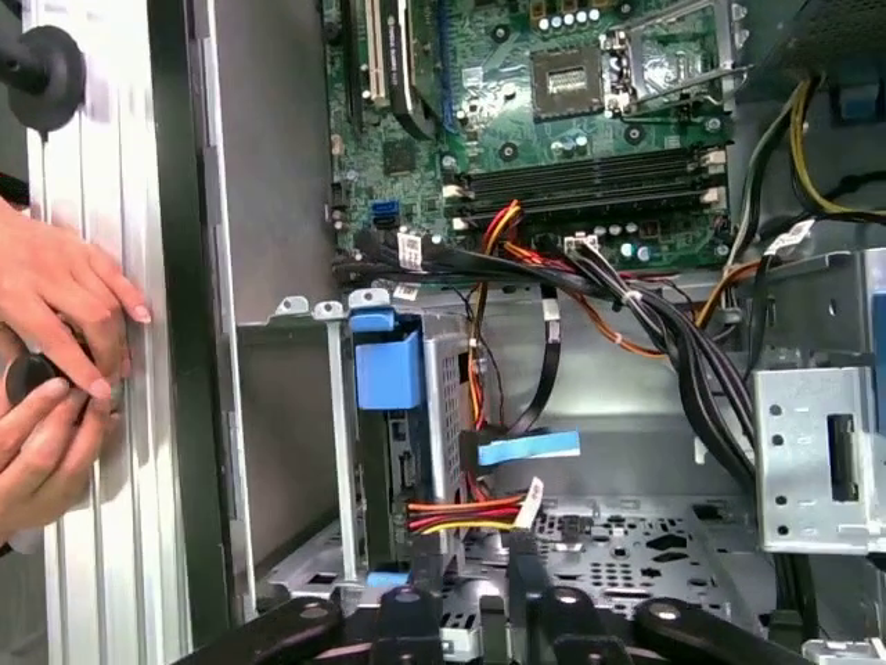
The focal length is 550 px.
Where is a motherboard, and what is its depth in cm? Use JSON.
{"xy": [576, 110], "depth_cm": 32.8}
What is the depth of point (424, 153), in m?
0.35
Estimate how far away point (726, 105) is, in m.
0.31
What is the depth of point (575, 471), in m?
0.35
